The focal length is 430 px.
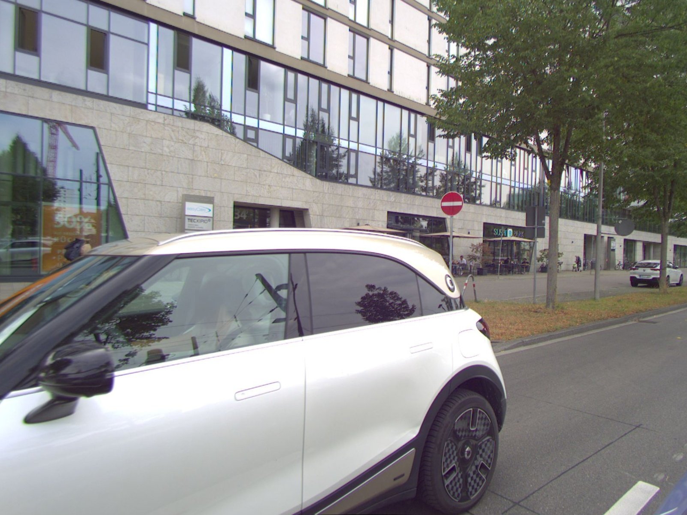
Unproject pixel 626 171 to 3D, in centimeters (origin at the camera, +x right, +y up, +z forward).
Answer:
(1077, 316, 1567)

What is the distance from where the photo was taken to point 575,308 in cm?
1133

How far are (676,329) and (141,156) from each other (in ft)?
58.8

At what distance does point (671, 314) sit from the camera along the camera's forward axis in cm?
1163

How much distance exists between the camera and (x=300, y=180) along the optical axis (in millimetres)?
21322

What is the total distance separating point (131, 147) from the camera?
16.8m

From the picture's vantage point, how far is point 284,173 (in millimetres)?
20807

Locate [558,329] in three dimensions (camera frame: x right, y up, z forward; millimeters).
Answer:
(4278, -1382, 8289)

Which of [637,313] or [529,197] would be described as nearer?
[637,313]

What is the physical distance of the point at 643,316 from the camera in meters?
11.0

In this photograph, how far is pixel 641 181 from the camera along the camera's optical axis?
18520 millimetres

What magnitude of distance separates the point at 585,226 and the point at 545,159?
35440 mm

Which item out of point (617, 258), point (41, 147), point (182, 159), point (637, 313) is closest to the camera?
point (637, 313)

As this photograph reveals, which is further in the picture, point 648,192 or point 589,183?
point 589,183

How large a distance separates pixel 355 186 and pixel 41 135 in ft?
45.4

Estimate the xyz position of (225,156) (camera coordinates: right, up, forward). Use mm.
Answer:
(-5163, 4271, 19008)

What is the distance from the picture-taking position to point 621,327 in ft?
30.7

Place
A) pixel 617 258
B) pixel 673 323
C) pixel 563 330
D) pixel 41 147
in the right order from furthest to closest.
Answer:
1. pixel 617 258
2. pixel 41 147
3. pixel 673 323
4. pixel 563 330

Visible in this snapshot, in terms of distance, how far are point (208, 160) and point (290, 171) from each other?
400cm

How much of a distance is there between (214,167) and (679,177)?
58.9ft

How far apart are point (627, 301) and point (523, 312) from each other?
5074 mm

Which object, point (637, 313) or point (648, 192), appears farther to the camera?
point (648, 192)

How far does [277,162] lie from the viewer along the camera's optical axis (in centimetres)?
2052
